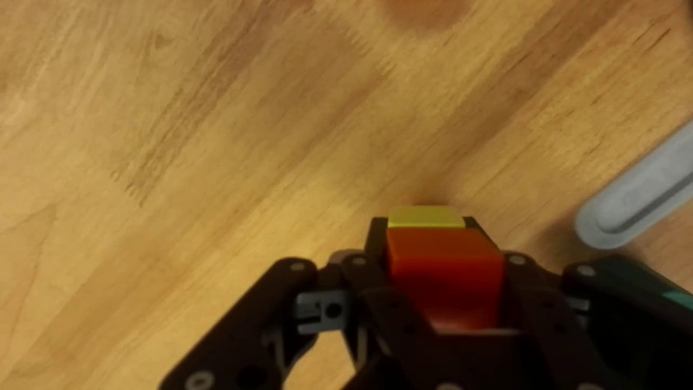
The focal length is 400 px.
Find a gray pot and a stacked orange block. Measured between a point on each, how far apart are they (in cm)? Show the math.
Gray pot: pixel (639, 190), depth ~ 17.5 cm
Stacked orange block: pixel (445, 271), depth ~ 12.4 cm
Gap in the image plane ~ 10.1 cm
Depth gap = 17.5 - 12.4 = 5.1 cm
Distance = sqrt(gap in the image plane**2 + depth gap**2) = sqrt(10.1**2 + 5.1**2) = 11.3 cm
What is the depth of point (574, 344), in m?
0.08
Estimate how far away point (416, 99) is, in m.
0.18
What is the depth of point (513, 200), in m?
0.18
